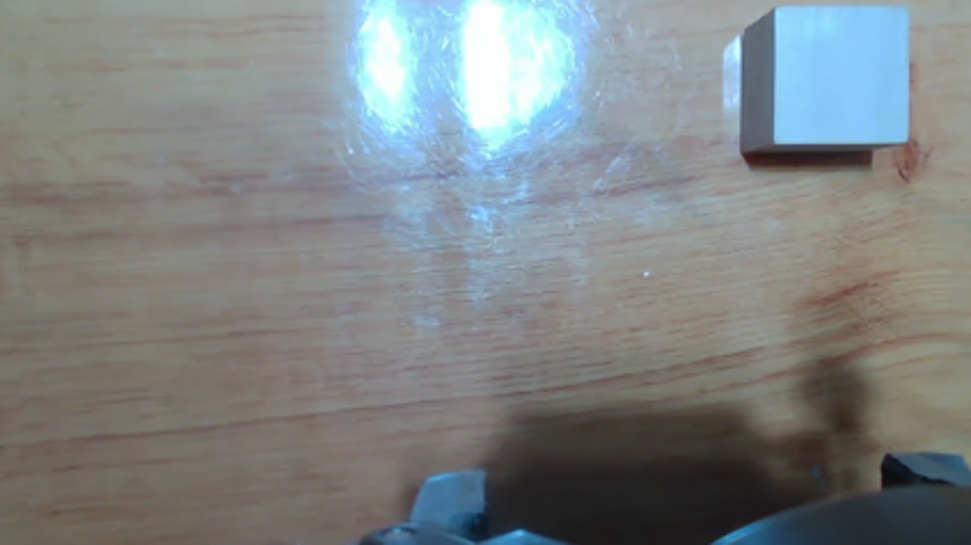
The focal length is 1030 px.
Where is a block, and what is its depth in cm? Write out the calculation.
Location: (827, 53)
Opposite edges: (743, 80), (908, 80)
Size in pixels = 908 - 743 = 165 px
True size ≈ 6.0 cm
Distance = focal length × true size / size in pixels = 1030 × 6.0 / 165 = 37.5 cm
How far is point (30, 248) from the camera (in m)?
0.428
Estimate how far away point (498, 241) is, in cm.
42.7
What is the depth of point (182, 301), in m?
0.428
